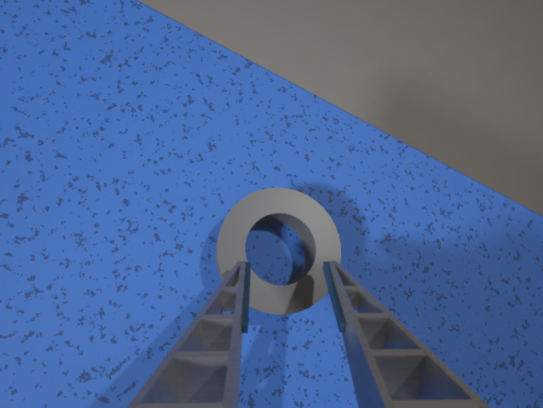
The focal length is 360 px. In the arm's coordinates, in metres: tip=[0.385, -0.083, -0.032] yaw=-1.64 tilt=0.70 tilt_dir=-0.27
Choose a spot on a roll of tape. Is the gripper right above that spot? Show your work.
Roll of tape: pixel (307, 229)
Going straight down, the gripper lands at: (272, 270)
Error right in the picture ≈ 0.013 m
Error up in the picture ≈ 0.018 m
Picture right, in the arm's axes = (cos(yaw), sin(yaw)) = (cos(-1.64), sin(-1.64)) = (-0.069, -0.998)
Picture up, in the arm's axes = (-sin(yaw), cos(yaw)) = (0.998, -0.069)
Move = error right · picture right + error up · picture up = 0.013 · (-0.069, -0.998) + 0.018 · (0.998, -0.069) = (0.017, -0.014) m
Goal = tip + move = (0.385, -0.083) + (0.017, -0.014) = (0.402, -0.097) m
Distance to move = √(0.017² + (-0.014)²) = 0.022 m
Lined up (within 0.02 m)? 0.022 ≥ 0.02, so no
